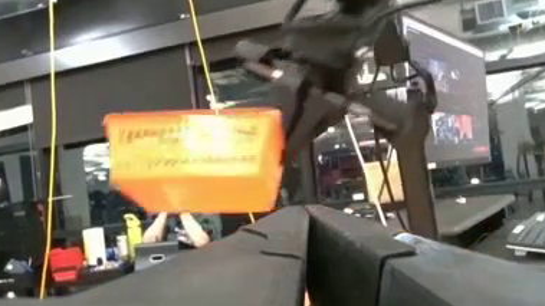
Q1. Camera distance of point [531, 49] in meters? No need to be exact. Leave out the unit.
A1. 2.6

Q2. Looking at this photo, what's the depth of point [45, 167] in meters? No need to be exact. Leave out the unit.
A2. 2.8

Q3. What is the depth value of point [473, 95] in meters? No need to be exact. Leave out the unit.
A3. 1.2

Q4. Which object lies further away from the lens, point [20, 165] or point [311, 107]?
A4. point [20, 165]

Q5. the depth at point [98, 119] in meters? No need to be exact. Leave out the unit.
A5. 2.8

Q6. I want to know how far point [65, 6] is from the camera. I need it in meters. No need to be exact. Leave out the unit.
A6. 2.8

